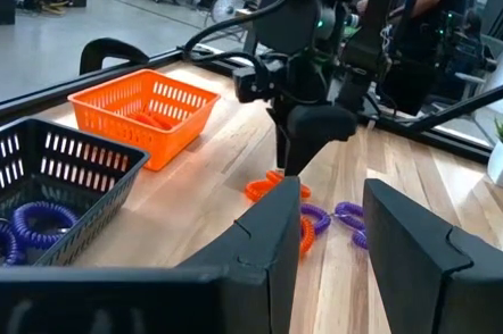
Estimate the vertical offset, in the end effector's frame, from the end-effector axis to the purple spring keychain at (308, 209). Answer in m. Down by 0.160 metres
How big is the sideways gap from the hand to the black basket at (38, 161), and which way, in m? Left by 0.254 metres
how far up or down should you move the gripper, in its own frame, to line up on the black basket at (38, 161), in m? Down by 0.082 metres
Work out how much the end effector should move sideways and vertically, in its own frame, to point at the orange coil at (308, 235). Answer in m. Left by 0.008 metres, down by 0.155 metres
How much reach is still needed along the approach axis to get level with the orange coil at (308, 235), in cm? 19.8 centimetres
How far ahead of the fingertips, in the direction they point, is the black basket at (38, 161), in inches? 8.1 inches
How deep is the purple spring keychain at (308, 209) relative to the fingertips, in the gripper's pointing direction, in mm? 254 millimetres
